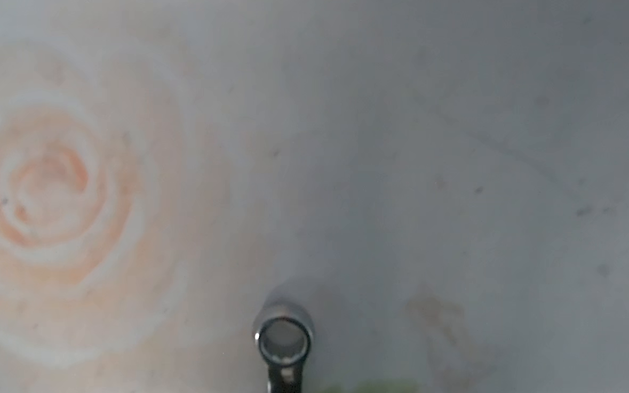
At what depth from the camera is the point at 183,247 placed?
0.272ft

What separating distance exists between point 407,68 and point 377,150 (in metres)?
0.017

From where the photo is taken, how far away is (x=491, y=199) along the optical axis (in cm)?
8.6

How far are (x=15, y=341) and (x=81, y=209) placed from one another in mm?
40

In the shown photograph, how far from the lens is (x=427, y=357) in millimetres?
90

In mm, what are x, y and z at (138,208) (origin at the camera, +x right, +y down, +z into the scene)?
(-42, 3, 81)

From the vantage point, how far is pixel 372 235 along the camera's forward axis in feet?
0.280

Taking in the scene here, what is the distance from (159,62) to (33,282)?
0.197ft

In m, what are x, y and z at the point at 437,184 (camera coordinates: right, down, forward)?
(0.027, -0.002, 0.085)

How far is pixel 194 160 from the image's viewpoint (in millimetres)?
81

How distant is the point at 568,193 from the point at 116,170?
102 millimetres

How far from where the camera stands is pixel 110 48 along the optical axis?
77 millimetres

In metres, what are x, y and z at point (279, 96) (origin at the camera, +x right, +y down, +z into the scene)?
(-0.008, -0.020, 0.080)

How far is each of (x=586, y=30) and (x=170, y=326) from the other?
0.109m

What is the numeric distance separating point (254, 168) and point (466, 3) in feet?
0.174

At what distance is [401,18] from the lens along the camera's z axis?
0.263 ft

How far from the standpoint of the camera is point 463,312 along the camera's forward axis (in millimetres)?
89

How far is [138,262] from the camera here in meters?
0.083
